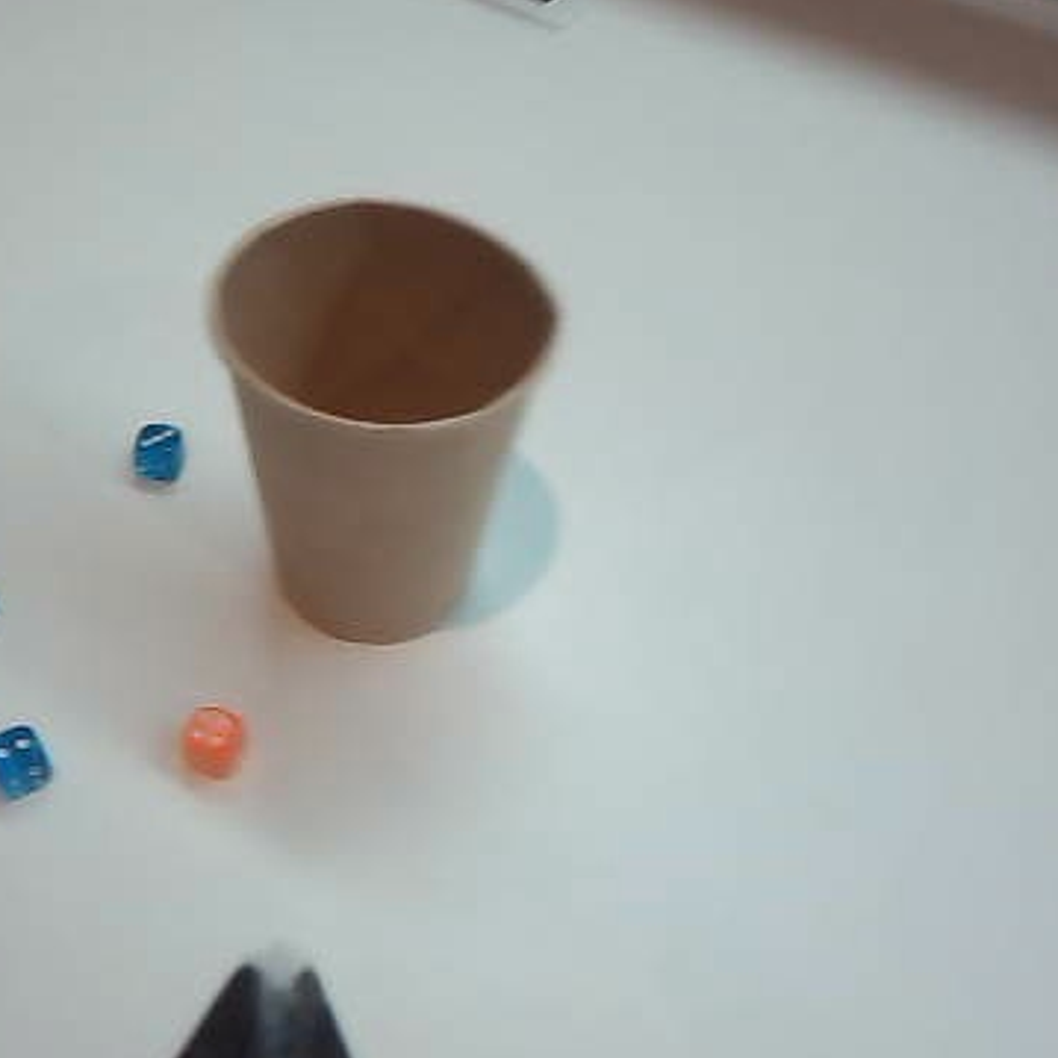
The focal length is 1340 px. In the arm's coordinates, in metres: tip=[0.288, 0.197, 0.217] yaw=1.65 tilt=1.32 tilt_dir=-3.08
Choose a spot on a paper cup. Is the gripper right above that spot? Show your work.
Paper cup: pixel (378, 334)
Where the gripper would land: below the image
Error right in the image: about 0.006 m
Error up in the image: about 0.214 m
Image right, in the arm's axes = (cos(yaw), sin(yaw)) = (cos(1.65), sin(1.65)) = (-0.079, 0.997)
Image up, in the arm's axes = (-sin(yaw), cos(yaw)) = (-0.997, -0.079)
Move = error right * image right + error up * image up = 0.006 * (-0.079, 0.997) + 0.214 * (-0.997, -0.079) = (-0.214, -0.011) m
New position = tip + move = (0.288, 0.197) + (-0.214, -0.011) = (0.074, 0.186) m
Length of the move = sqrt((-0.214)^2 + (-0.011)^2) = 0.214 m
Lined up (within 0.02 m)? 0.214 >= 0.02, so no
